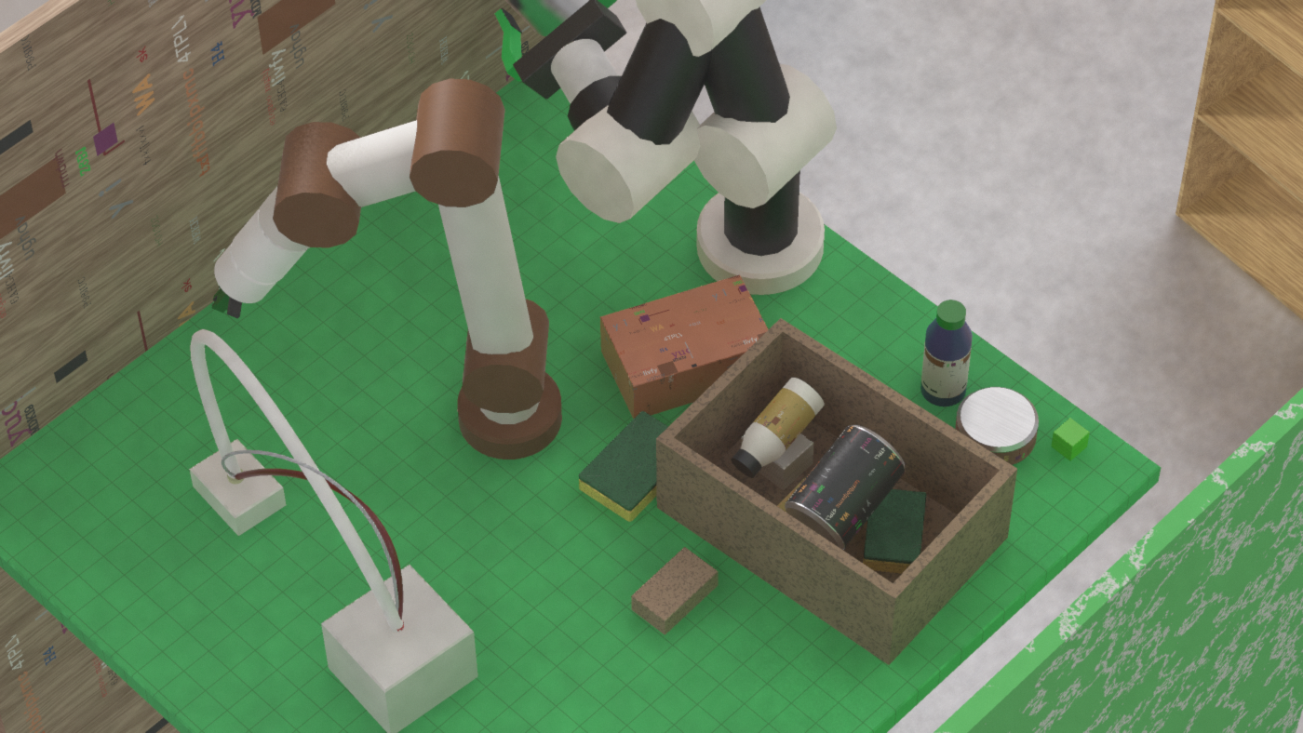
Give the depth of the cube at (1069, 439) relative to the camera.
Approx. 3.35 m
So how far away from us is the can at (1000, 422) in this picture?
Approx. 3.35 m
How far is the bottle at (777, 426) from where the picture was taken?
Approx. 3.29 m
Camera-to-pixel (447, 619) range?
Approx. 3.15 m
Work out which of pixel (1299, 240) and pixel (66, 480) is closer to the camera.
Pixel (66, 480)
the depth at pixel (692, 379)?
Approx. 3.38 m
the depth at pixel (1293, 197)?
Approx. 4.82 m
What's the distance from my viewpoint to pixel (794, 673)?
Approx. 3.21 m
